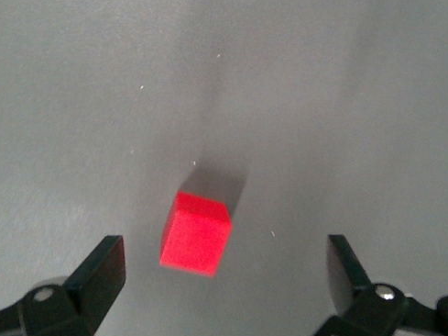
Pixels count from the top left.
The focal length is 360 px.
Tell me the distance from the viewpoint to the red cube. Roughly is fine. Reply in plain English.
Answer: Approximately 21 centimetres.
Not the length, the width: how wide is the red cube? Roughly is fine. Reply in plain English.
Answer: That'd be about 4 centimetres.
